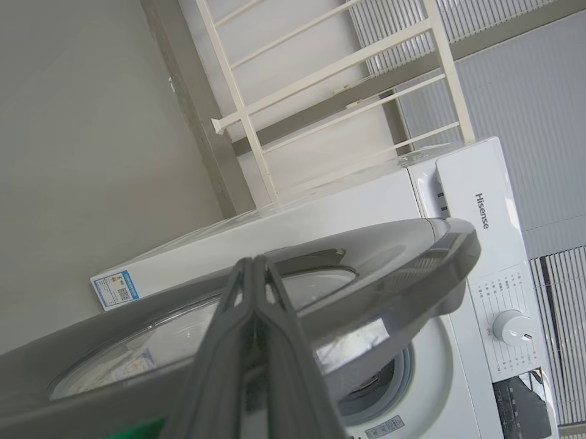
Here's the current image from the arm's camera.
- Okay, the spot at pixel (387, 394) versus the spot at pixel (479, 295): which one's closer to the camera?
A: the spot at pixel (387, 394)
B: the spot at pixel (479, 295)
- B: the spot at pixel (479, 295)
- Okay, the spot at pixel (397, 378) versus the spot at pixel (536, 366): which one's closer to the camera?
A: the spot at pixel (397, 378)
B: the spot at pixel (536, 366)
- B: the spot at pixel (536, 366)
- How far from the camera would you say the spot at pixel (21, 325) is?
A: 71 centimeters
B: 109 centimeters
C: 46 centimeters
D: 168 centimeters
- C: 46 centimeters
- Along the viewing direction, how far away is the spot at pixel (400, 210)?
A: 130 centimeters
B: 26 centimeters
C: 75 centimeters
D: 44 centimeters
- D: 44 centimeters
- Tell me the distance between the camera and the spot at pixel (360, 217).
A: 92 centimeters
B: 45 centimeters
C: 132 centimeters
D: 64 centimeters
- B: 45 centimeters
